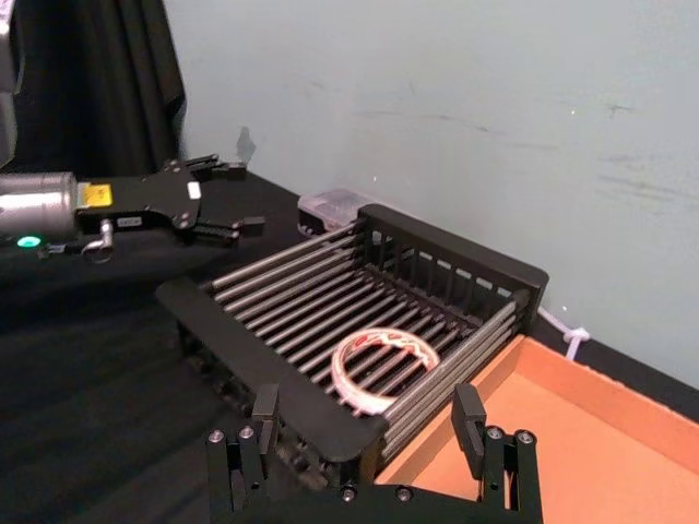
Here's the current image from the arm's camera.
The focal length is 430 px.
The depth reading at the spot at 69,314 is 17 in.
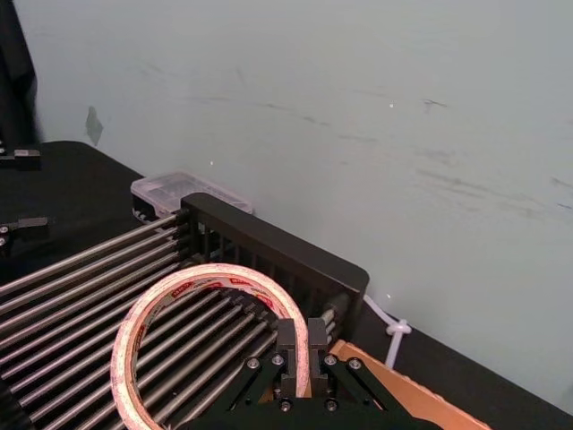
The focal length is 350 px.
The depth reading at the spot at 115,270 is 13 in.
